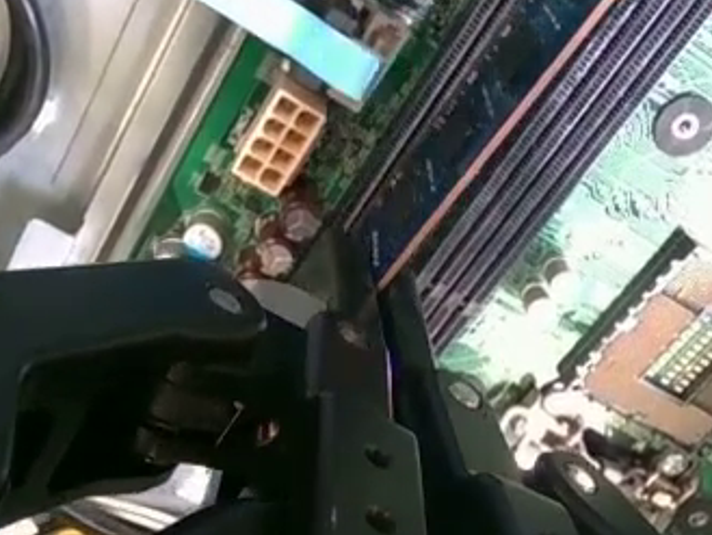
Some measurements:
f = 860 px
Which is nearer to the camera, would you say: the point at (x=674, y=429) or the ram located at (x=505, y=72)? It looks like the ram located at (x=505, y=72) is nearer.
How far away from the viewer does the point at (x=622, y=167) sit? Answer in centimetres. 17.2 cm.
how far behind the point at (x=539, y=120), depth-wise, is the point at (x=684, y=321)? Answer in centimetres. The point at (x=684, y=321) is 2.7 cm farther back.
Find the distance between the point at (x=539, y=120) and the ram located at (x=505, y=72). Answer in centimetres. Approximately 1.1 cm.
